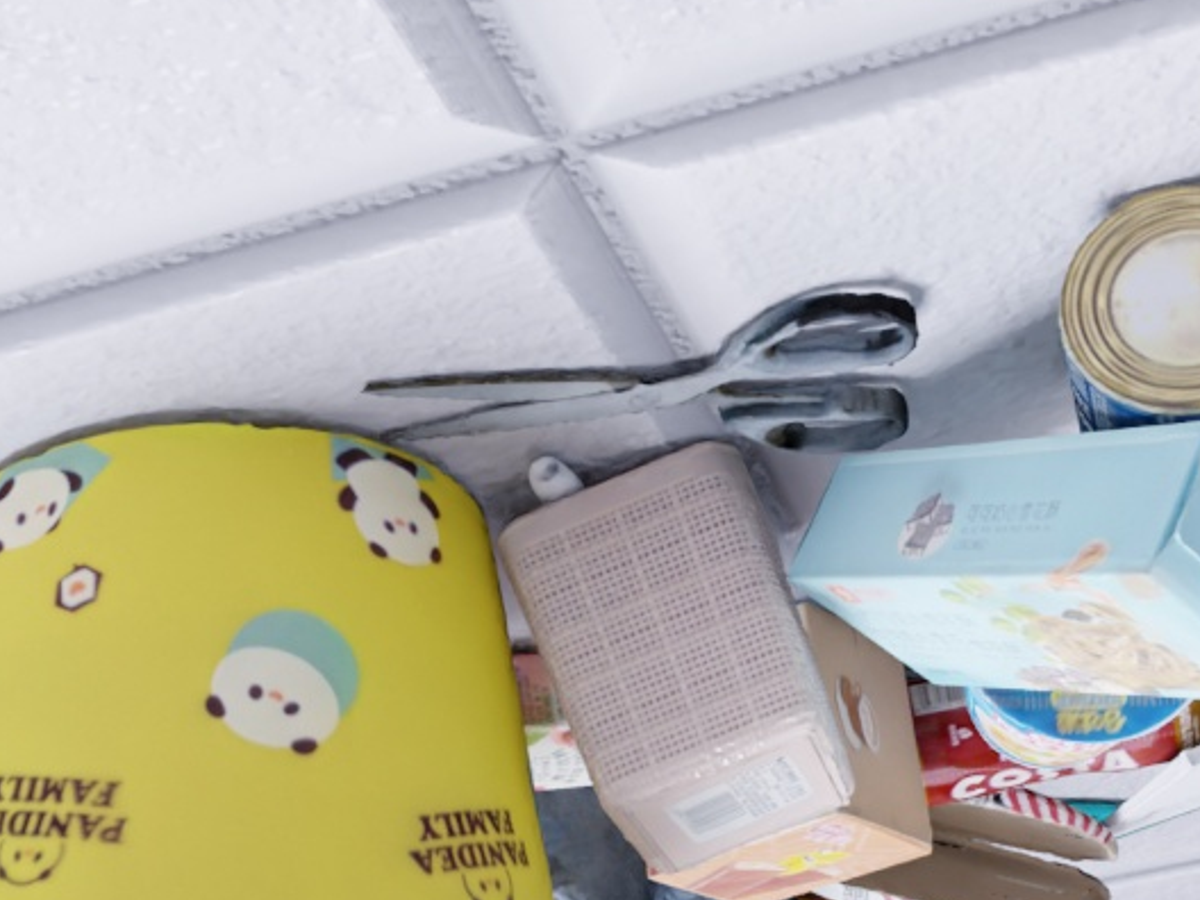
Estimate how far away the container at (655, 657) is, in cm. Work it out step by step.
Edge pixels: (610, 476), (756, 838)
Physical size ≈ 13.4 cm
Size in pixels = √((756 − 610)² + (838 − 476)²) = 390 px
Focal length ≈ 2090 px
Distance from the camera = focal length × physical size / size in pixels = 2090 × 13.4 / 390 = 71.8 cm
